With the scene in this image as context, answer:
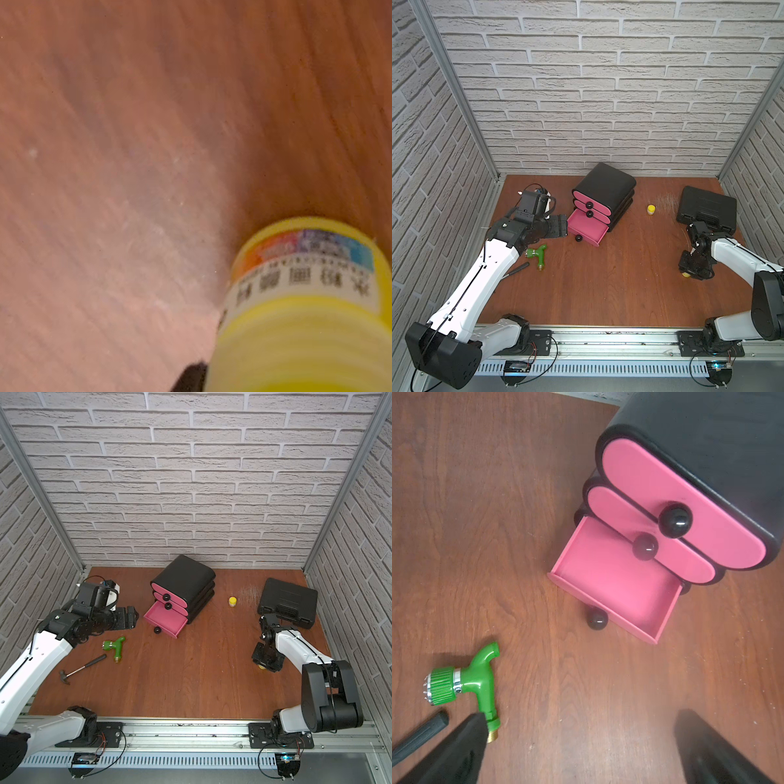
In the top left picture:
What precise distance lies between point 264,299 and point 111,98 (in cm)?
4.1

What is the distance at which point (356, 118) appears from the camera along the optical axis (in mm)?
80

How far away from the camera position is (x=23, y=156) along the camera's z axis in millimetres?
102

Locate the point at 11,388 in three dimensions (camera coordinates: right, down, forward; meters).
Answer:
(-0.041, 0.041, 0.140)

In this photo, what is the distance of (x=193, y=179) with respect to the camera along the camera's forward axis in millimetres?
95

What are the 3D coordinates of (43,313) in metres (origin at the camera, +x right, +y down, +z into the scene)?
(-0.031, 0.022, 0.123)

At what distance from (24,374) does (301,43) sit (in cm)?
10.1

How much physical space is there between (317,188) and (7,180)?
0.191ft

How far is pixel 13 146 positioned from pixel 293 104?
5.2cm

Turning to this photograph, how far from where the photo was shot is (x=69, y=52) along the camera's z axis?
0.087 meters

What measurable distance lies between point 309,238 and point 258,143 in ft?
0.059

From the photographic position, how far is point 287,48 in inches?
3.01

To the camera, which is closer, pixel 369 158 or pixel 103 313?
pixel 369 158

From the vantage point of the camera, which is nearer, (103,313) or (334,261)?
(334,261)

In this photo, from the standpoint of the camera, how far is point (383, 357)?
0.074m

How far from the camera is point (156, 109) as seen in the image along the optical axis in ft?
0.292

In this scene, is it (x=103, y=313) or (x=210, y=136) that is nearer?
(x=210, y=136)

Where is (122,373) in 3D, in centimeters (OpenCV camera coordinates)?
(-1.5, 3.6, 12.8)

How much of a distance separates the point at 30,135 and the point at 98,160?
1.2 centimetres

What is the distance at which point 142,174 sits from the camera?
9.7cm

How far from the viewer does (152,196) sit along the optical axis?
0.326ft
